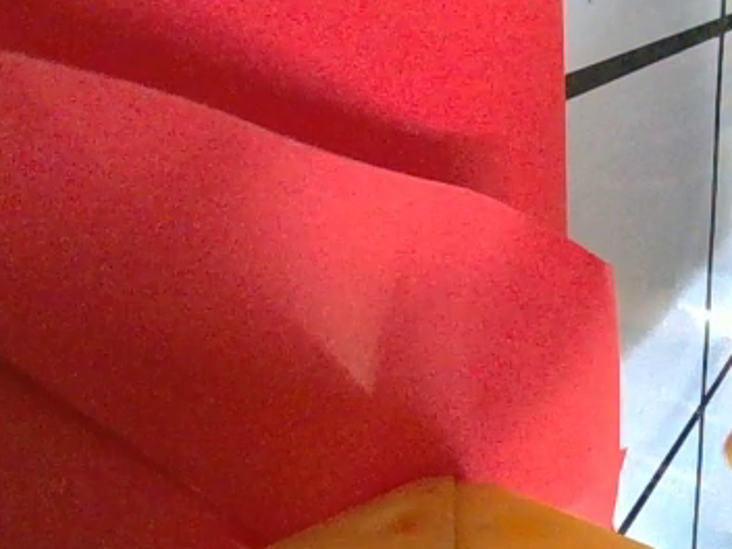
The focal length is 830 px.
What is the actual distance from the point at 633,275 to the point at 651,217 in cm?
1.3

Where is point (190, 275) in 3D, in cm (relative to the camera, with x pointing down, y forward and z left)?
(0.0, 6.7, 1.4)

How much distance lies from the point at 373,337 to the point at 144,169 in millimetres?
31

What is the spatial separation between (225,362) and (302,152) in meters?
0.019

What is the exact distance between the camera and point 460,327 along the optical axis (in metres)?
0.096

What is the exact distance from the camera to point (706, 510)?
240 mm

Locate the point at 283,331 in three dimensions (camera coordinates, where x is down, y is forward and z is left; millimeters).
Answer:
(5, 75, 7)

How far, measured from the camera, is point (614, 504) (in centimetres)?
15.7

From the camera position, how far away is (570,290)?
4.58 inches

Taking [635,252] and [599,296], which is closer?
[599,296]

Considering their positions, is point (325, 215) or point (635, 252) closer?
point (325, 215)

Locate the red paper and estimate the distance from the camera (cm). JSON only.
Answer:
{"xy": [148, 34], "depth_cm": 6.2}

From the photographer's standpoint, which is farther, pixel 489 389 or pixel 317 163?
pixel 489 389

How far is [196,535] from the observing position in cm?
7.4

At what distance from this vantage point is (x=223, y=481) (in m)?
0.074

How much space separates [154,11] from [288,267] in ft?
0.080

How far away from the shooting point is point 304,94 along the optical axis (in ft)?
0.247

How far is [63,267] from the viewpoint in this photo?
60mm
